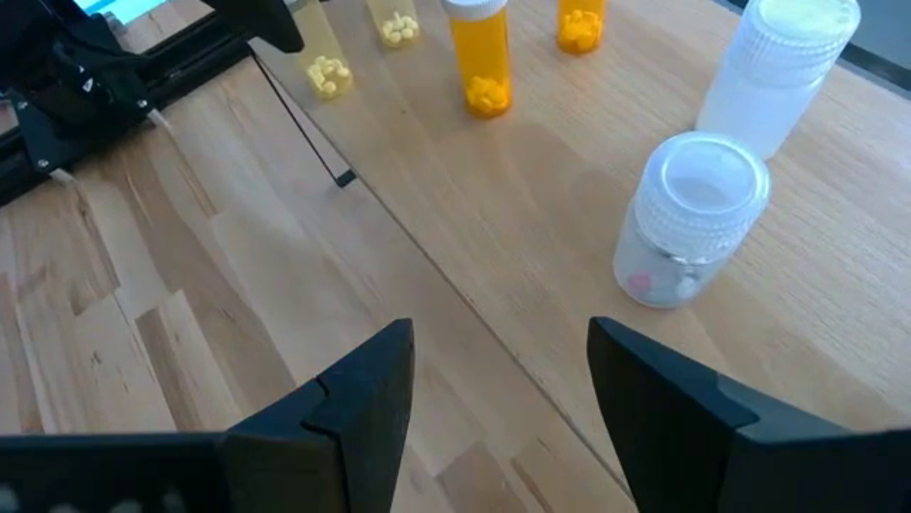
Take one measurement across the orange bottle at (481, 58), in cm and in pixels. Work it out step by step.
Actual span ~ 2.2 cm
Opposite edges: (458, 59), (509, 57)
Span in pixels = sqrt((509 - 458)**2 + (59 - 57)**2) = 51 px
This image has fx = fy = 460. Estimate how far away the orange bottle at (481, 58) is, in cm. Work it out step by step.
Distance = focal length * actual span / span in pixels = 460 * 2.2 / 51 = 19.8 cm
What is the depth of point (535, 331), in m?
0.173
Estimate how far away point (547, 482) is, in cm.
28.2
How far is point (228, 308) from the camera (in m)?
0.370
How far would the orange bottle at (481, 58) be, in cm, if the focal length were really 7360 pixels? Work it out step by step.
Distance = focal length * actual span / span in pixels = 7360 * 2.2 / 51 = 317.5 cm
